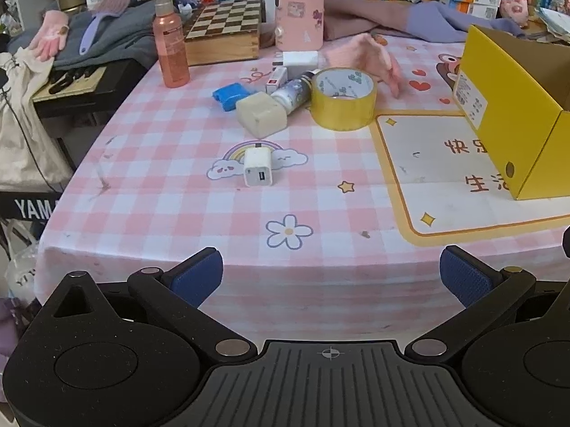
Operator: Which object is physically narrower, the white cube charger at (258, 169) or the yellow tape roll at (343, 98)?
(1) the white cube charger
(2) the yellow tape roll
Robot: (1)
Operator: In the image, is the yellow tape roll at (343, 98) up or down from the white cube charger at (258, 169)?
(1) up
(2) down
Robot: (1)
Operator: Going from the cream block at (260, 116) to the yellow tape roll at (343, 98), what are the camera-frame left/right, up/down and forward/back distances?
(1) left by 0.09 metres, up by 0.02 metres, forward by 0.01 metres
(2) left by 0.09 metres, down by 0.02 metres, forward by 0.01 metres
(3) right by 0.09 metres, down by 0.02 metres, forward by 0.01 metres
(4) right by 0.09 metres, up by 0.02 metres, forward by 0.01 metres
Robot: (4)
